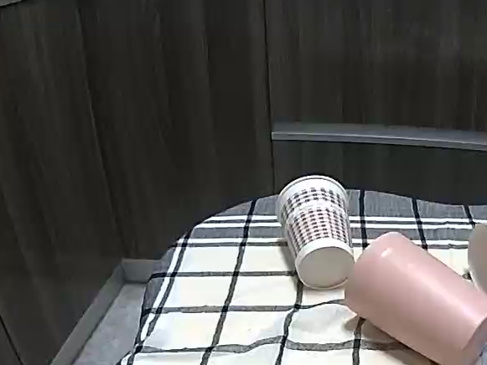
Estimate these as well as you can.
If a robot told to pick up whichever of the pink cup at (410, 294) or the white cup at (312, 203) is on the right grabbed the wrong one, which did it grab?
the white cup
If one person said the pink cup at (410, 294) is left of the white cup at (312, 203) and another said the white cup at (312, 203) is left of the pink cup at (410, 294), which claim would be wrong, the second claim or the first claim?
the first claim
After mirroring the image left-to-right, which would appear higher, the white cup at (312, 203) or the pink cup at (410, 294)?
the white cup
